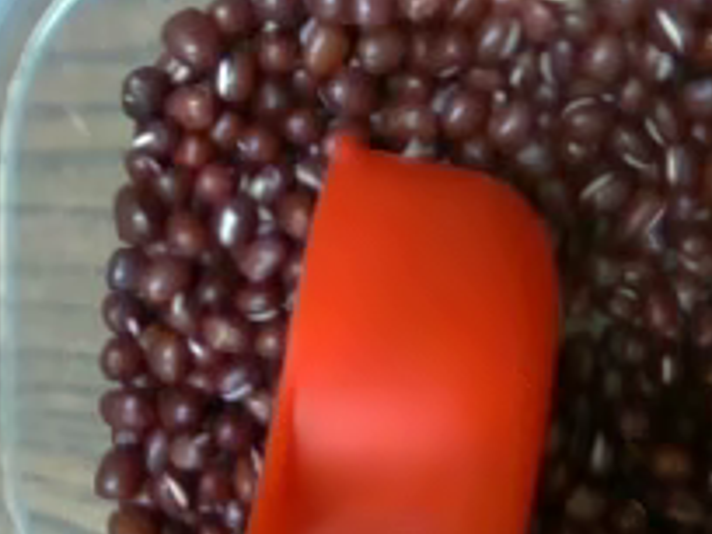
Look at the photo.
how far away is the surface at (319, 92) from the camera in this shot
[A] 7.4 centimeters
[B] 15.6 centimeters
B
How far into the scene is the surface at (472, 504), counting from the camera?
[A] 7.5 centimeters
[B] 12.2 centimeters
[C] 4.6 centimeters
B
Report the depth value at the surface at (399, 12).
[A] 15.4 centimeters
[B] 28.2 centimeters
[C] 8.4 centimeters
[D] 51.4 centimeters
A
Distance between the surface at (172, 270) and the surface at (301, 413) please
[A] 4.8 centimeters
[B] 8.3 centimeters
A
